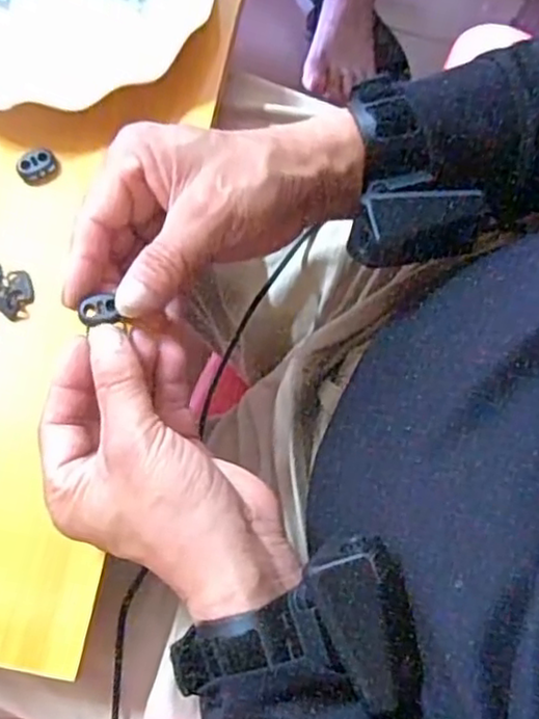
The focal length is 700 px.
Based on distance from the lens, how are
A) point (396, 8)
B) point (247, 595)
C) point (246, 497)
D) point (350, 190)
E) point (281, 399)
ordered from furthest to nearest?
point (396, 8) > point (281, 399) > point (350, 190) > point (246, 497) > point (247, 595)

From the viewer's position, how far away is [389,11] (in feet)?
3.630

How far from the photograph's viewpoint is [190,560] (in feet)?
0.908

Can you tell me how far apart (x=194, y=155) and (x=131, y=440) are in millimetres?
133

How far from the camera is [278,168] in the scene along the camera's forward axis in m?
0.334

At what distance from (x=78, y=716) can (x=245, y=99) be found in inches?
15.21

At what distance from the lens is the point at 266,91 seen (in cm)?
48.3

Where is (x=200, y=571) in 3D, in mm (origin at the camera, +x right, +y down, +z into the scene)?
(-28, 86, 276)

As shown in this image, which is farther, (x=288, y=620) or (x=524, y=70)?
(x=524, y=70)

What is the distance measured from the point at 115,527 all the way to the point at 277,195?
0.552ft

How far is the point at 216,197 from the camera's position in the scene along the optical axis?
0.319m

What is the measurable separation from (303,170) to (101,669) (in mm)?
283

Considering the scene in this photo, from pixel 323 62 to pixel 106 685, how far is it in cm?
80.0

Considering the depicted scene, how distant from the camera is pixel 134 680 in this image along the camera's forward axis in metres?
0.368

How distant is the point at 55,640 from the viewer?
0.339 meters

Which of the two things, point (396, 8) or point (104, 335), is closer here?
point (104, 335)

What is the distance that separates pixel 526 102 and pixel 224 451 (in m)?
0.282

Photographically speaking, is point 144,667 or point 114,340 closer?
point 114,340

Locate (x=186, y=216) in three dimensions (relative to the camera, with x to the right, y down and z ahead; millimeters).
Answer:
(-37, -63, 323)

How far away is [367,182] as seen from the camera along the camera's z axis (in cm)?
36.0

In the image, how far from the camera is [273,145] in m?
0.336

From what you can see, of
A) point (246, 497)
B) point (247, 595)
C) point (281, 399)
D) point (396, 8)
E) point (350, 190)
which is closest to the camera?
point (247, 595)

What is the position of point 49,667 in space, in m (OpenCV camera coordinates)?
(-0.108, 0.151, 0.329)
